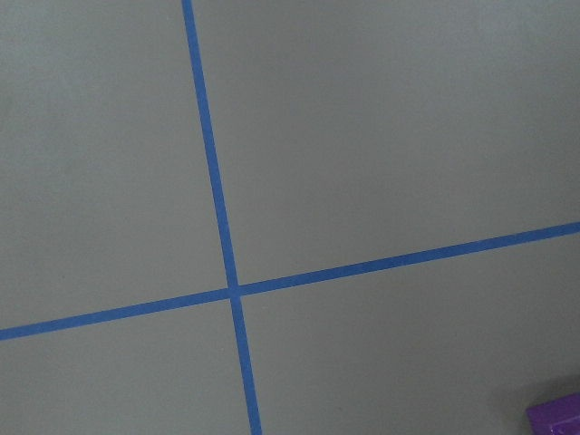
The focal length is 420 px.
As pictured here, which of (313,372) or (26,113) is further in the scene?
(26,113)

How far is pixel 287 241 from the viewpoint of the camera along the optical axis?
0.397 meters

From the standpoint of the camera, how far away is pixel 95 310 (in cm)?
39.3

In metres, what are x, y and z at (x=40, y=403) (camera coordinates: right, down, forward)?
(-0.230, 0.169, 0.386)

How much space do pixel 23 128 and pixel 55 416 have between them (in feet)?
0.903

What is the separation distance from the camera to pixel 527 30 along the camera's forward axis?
1.353 ft

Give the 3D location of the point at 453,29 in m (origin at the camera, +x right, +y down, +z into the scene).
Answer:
(0.160, -0.187, 0.414)

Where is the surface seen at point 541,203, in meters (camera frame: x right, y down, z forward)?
(0.236, -0.016, 0.396)

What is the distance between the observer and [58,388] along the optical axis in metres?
0.387

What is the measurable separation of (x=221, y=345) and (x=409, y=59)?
0.327m

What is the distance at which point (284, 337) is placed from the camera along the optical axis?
0.389 metres

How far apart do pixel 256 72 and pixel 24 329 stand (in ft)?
1.077

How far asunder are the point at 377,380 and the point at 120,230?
27.6cm

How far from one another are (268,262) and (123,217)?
145 millimetres

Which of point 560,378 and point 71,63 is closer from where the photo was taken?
point 560,378

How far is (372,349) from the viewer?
1.269 feet

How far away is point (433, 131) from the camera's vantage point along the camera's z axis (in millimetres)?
404

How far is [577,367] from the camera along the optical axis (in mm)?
382

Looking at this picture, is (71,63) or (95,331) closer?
(95,331)

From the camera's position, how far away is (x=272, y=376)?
1.266 ft

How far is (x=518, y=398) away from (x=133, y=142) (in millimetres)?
430
